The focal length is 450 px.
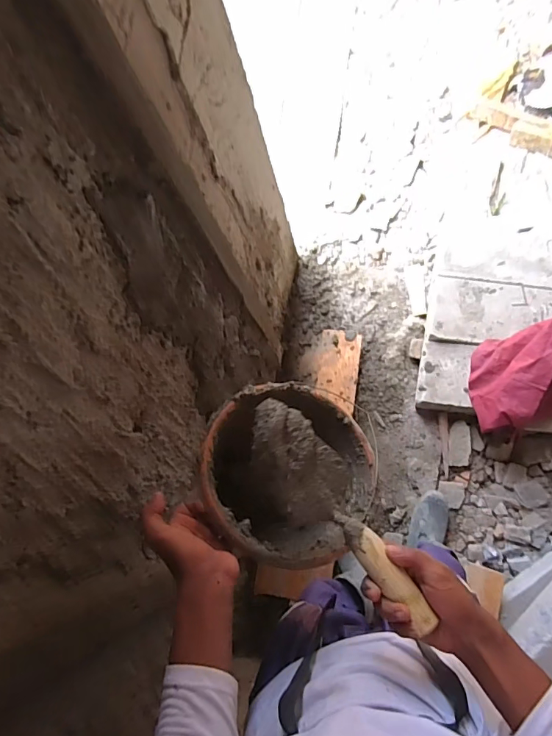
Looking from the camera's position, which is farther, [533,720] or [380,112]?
[380,112]

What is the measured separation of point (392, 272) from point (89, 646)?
54.80 inches

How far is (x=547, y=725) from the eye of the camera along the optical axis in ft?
1.13

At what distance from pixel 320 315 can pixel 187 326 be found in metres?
0.84

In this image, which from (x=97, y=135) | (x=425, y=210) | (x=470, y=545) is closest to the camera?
(x=97, y=135)

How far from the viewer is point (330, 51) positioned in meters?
1.79

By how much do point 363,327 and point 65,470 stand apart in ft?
3.90

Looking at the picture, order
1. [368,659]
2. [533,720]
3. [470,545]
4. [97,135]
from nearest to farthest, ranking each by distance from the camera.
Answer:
1. [533,720]
2. [368,659]
3. [97,135]
4. [470,545]

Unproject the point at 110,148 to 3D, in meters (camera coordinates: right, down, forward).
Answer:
(-0.181, -0.239, 0.575)

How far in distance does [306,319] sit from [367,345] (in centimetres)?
22.7

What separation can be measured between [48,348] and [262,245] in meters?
0.80

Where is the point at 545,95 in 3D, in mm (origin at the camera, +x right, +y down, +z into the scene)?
(910, -889, 1571)

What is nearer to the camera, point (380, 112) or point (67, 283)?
point (67, 283)

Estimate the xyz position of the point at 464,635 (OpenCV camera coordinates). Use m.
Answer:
(0.193, 0.273, 0.403)

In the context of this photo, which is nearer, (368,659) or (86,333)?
(368,659)

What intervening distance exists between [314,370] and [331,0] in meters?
1.37

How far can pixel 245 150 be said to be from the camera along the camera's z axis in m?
1.05

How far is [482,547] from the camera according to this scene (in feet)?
4.28

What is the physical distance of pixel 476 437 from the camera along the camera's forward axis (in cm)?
136.7

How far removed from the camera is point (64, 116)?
512 millimetres

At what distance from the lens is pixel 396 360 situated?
1478 mm

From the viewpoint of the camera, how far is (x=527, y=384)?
1.14m

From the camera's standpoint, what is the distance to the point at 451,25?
1773 mm
